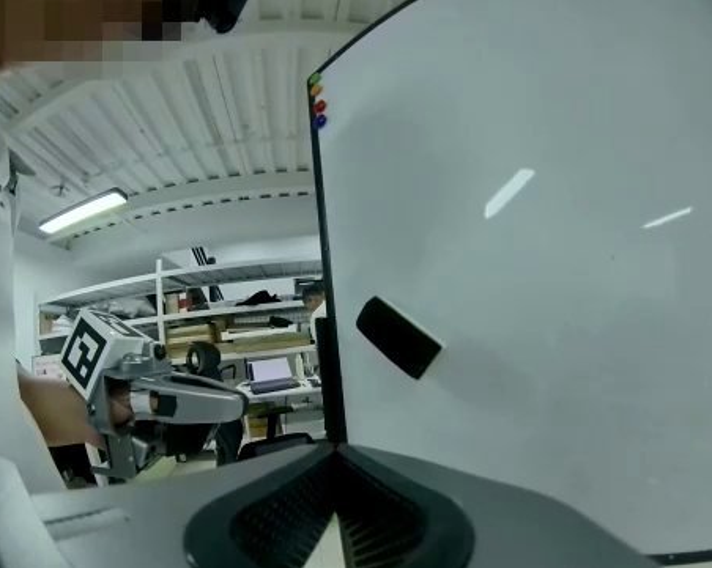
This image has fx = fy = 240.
Measured from the camera, the farther of the surface at (252,346) and the surface at (555,255) is the surface at (252,346).
Along the camera's viewing axis, the shelving near (210,334) is 1920 millimeters out.
Measured from the camera, the surface at (240,348) is 1892 millimeters away.
Relative to the camera, the surface at (449,430) sits at a depth of 251 millimeters.
Between the surface at (293,143) and the surface at (432,131), the one more in the foreground is the surface at (432,131).
